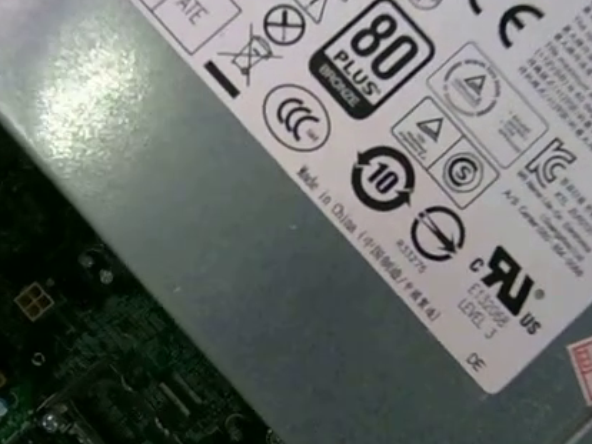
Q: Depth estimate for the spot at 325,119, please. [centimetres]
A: 6.1 centimeters
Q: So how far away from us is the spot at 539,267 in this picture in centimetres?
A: 6.3 centimeters
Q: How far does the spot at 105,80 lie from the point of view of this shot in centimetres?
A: 5.8 centimeters
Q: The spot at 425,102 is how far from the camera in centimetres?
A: 6.3 centimeters
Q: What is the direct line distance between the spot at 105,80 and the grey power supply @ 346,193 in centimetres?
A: 2.8 centimeters
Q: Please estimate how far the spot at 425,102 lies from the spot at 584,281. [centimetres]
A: 2.6 centimeters
